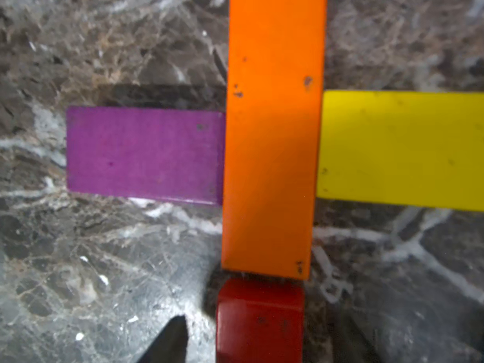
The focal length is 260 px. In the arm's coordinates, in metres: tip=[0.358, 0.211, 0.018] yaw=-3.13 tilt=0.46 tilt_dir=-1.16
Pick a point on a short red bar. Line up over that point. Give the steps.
Short red bar: at (259, 344)
Going straight down, the gripper lands at: (257, 329)
Error right in the image ≈ 0.003 m
Error up in the image ≈ 0.000 m
Image right, in the arm's axes = (cos(yaw), sin(yaw)) = (cos(-3.13), sin(-3.13)) = (-1.000, -0.012)
Image up, in the arm's axes = (-sin(yaw), cos(yaw)) = (0.012, -1.000)
Move = error right · image right + error up · image up = 0.003 · (-1.000, -0.012) + 0.000 · (0.012, -1.000) = (-0.003, 0.000) m
Goal = tip + move = (0.358, 0.211) + (-0.003, 0.000) = (0.355, 0.211) m
Distance to move = √((-0.003)² + 0.000²) = 0.003 m
Lined up before the move (within 0.02 m)? 0.003 < 0.02, so yes
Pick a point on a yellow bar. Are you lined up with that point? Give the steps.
Yellow bar: at (441, 152)
Going straight down, the gripper lands at: (257, 329)
Error right in the image ≈ 0.053 m
Error up in the image ≈ 0.058 m
Image right, in the arm's axes = (cos(yaw), sin(yaw)) = (cos(-3.13), sin(-3.13)) = (-1.000, -0.012)
Image up, in the arm's axes = (-sin(yaw), cos(yaw)) = (0.012, -1.000)
Move = error right · image right + error up · image up = 0.053 · (-1.000, -0.012) + 0.058 · (0.012, -1.000) = (-0.052, -0.059) m
Goal = tip + move = (0.358, 0.211) + (-0.052, -0.059) = (0.306, 0.152) m
Distance to move = √((-0.052)² + (-0.059)²) = 0.079 m
Lined up (within 0.02 m)? 0.079 ≥ 0.02, so no
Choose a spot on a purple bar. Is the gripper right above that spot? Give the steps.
Purple bar: at (144, 154)
Going straight down, the gripper lands at: (257, 329)
Error right in the image ≈ -0.037 m
Error up in the image ≈ 0.057 m
Image right, in the arm's axes = (cos(yaw), sin(yaw)) = (cos(-3.13), sin(-3.13)) = (-1.000, -0.012)
Image up, in the arm's axes = (-sin(yaw), cos(yaw)) = (0.012, -1.000)
Move = error right · image right + error up · image up = -0.037 · (-1.000, -0.012) + 0.057 · (0.012, -1.000) = (0.038, -0.057) m
Goal = tip + move = (0.358, 0.211) + (0.038, -0.057) = (0.396, 0.154) m
Distance to move = √(0.038² + (-0.057)²) = 0.069 m
Lined up (within 0.02 m)? 0.069 ≥ 0.02, so no
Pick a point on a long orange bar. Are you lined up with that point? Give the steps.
Long orange bar: at (271, 115)
Going straight down, the gripper lands at: (257, 329)
Error right in the image ≈ 0.006 m
Error up in the image ≈ 0.069 m
Image right, in the arm's axes = (cos(yaw), sin(yaw)) = (cos(-3.13), sin(-3.13)) = (-1.000, -0.012)
Image up, in the arm's axes = (-sin(yaw), cos(yaw)) = (0.012, -1.000)
Move = error right · image right + error up · image up = 0.006 · (-1.000, -0.012) + 0.069 · (0.012, -1.000) = (-0.005, -0.069) m
Goal = tip + move = (0.358, 0.211) + (-0.005, -0.069) = (0.353, 0.142) m
Distance to move = √((-0.005)² + (-0.069)²) = 0.069 m
Lined up (within 0.02 m)? 0.069 ≥ 0.02, so no
